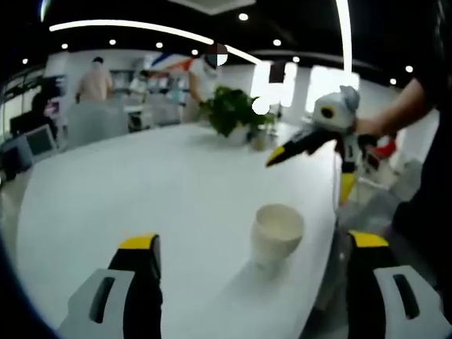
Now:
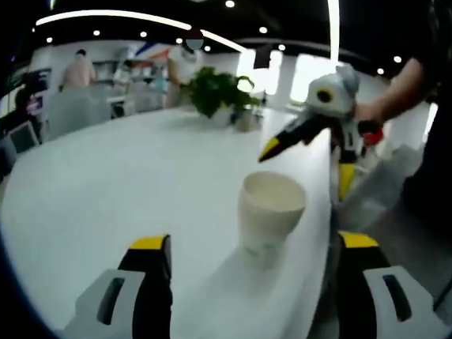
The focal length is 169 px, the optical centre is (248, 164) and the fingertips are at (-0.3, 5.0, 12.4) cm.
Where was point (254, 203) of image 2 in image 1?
[264, 232]
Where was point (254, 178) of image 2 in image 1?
[266, 210]
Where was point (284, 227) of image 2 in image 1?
[287, 250]
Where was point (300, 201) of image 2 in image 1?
[300, 230]
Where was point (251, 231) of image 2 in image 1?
[261, 252]
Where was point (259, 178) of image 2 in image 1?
[270, 210]
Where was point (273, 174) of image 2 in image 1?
[282, 206]
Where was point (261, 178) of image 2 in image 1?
[271, 209]
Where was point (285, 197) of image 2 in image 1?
[288, 227]
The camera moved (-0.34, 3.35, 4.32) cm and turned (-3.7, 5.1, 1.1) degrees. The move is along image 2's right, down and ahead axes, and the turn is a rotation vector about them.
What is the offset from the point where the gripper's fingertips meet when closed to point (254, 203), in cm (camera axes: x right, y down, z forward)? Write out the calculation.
Same point in image 1: (264, 232)
Lens distortion: too large to triangulate
Depth by eye ~ 15.6 cm
Right of the camera = (x - centre x) * depth / focal length = (254 - 248) * 15.6 / 169 = 0.6 cm
Down from the camera = (y - centre y) * depth / focal length = (203 - 164) * 15.6 / 169 = 3.6 cm
Offset = (right, down, depth) - fingertips = (0.6, 3.6, 15.6) - (-0.3, 5.0, 12.4) = (0.9, -1.4, 3.2) cm
Would closing now pinch that exact spot? no
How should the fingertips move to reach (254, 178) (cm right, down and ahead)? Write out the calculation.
Same point in image 1: (266, 210)
Lens distortion: too large to triangulate
Depth by eye ~ 19.3 cm
Right of the camera = (x - centre x) * depth / focal length = (254 - 248) * 19.3 / 169 = 0.7 cm
Down from the camera = (y - centre y) * depth / focal length = (178 - 164) * 19.3 / 169 = 1.6 cm
Offset = (right, down, depth) - fingertips = (0.7, 1.6, 19.3) - (-0.3, 5.0, 12.4) = (1.0, -3.4, 6.9) cm
Would closing now pinch that exact spot? no
